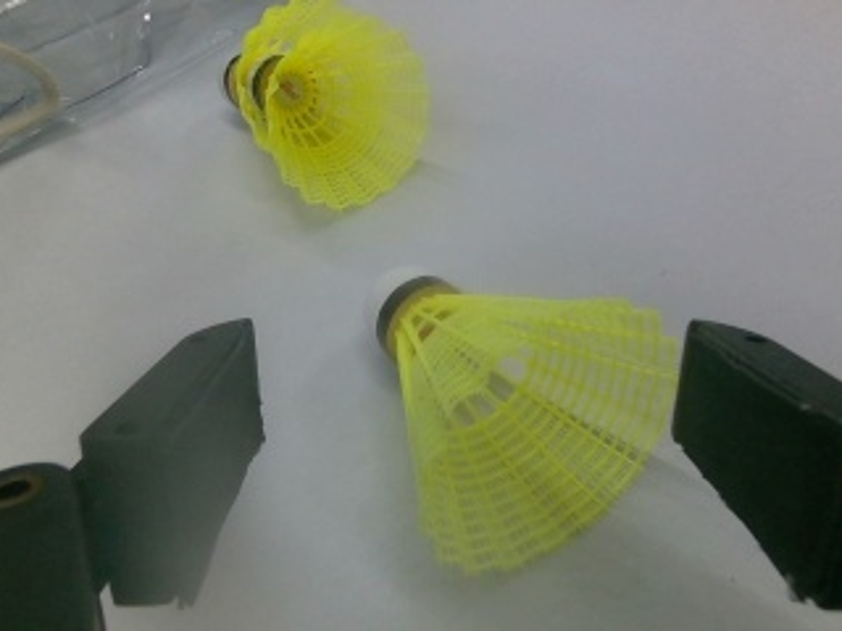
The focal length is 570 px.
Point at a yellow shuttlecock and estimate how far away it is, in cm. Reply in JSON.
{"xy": [324, 74], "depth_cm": 23.0}
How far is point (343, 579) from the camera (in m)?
0.13
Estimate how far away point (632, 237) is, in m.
0.19
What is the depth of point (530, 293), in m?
0.18
